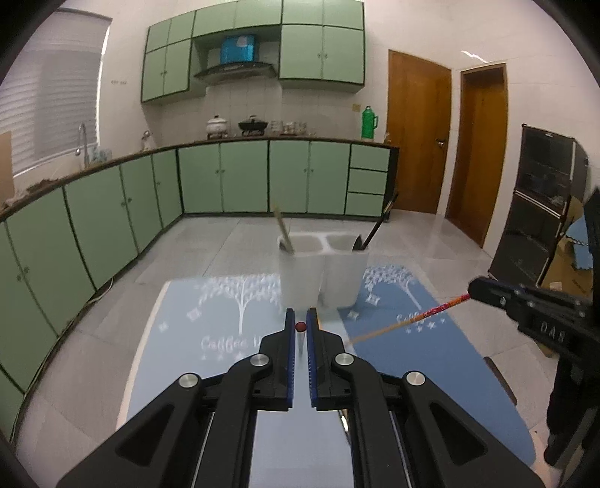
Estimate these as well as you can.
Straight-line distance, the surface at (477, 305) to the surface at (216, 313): 1.50 metres.
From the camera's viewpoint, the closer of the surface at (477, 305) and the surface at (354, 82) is the surface at (477, 305).
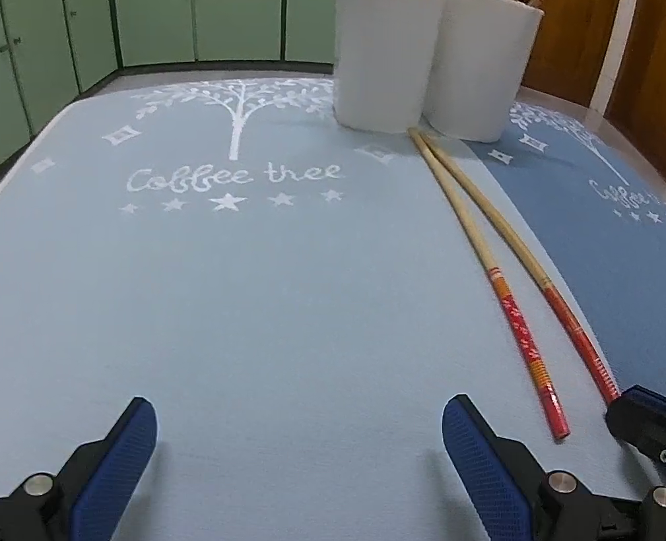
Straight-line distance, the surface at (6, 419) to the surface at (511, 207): 0.29 metres.
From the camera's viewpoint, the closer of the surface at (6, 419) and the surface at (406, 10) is the surface at (6, 419).
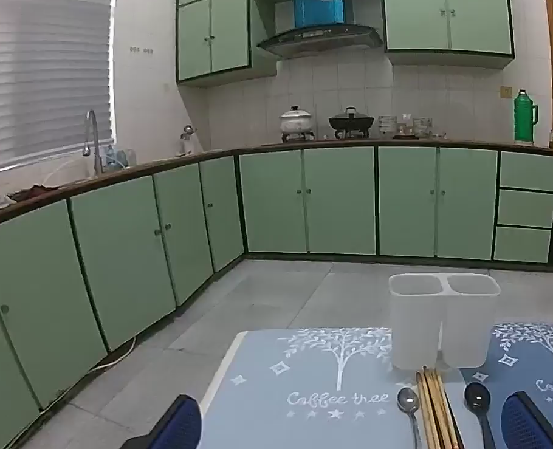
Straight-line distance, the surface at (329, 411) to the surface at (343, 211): 1.97 metres.
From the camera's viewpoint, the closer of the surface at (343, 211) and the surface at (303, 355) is the surface at (303, 355).
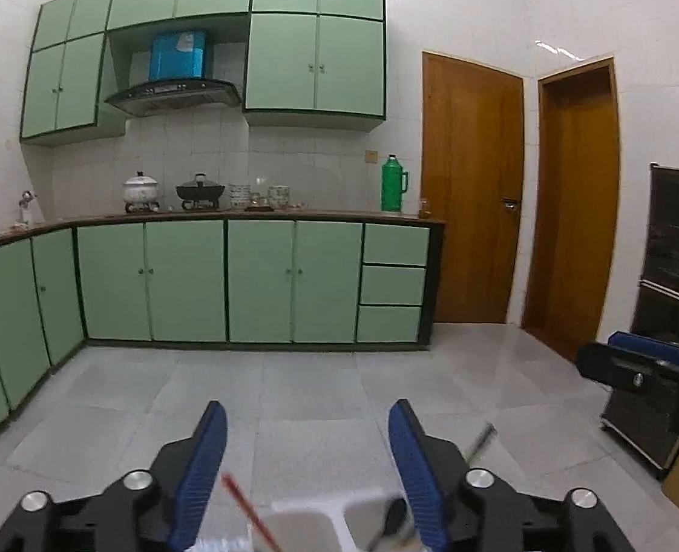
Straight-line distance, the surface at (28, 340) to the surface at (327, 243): 1.62 metres.
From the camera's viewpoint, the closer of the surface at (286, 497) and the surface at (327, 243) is the surface at (286, 497).
